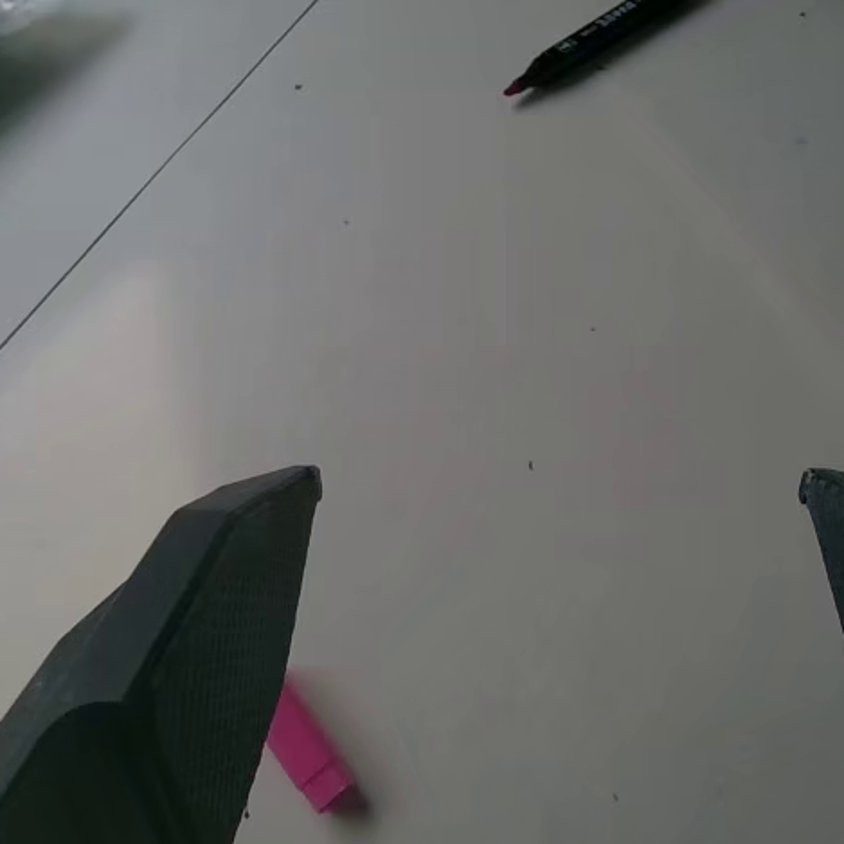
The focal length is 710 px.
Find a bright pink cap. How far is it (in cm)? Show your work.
Pixel: (299, 742)
Endpoints: (282, 763), (325, 734)
Span in pixels = sqrt((325 - 282)**2 + (763 - 734)**2) = 52 px
Physical span ~ 1.0 cm
Depth = focal length * physical span / span in pixels = 710 * 1.0 / 52 = 13.7 cm
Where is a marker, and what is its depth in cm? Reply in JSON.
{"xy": [578, 49], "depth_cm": 25.2}
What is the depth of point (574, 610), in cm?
15.7
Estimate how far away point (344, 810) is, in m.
0.139
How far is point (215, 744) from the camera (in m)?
0.067
